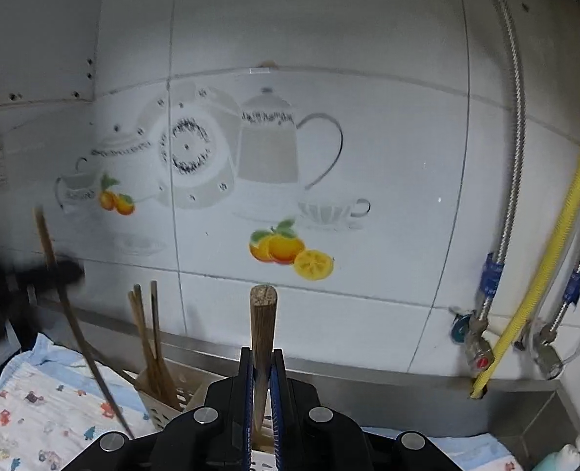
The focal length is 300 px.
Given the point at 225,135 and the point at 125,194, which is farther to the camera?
the point at 125,194

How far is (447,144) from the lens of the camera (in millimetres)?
278

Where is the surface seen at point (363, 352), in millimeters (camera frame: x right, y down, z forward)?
(102, 152, 373)

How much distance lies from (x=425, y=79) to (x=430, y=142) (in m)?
0.069

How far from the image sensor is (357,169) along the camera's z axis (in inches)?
12.02

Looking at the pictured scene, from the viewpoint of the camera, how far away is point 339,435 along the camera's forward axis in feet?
0.197

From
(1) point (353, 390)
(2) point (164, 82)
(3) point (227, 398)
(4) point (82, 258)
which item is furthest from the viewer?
(4) point (82, 258)

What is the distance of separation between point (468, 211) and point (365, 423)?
0.329 meters

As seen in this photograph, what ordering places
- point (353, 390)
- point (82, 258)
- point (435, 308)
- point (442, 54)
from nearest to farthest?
1. point (442, 54)
2. point (435, 308)
3. point (353, 390)
4. point (82, 258)

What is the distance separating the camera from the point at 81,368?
1.397 feet

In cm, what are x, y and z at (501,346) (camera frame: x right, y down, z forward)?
(29.7, 13.5, 31.8)

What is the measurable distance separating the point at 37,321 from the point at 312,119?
2.141 feet

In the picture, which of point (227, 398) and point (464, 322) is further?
point (464, 322)

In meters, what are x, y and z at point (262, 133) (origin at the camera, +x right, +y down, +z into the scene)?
(-0.027, -0.110, 0.310)

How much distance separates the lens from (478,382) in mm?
337

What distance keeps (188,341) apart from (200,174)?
0.245 metres

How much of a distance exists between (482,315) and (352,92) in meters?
0.282

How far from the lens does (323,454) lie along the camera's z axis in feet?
0.191

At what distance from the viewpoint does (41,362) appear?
41.7 cm

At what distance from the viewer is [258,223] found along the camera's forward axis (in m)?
0.343

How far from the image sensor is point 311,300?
362mm

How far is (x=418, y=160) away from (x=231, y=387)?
287 millimetres
